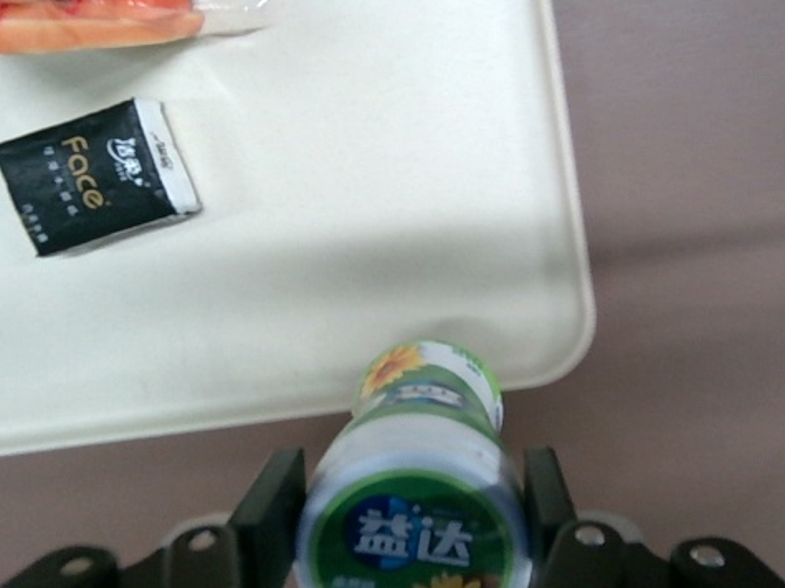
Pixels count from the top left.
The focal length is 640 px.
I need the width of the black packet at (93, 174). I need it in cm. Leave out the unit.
5.3
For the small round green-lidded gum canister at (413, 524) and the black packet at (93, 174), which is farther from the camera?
black packet
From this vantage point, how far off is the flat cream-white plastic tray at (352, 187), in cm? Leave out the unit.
30.1
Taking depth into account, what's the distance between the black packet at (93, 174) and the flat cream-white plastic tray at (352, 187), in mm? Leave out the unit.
113
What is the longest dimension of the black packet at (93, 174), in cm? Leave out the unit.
7.5
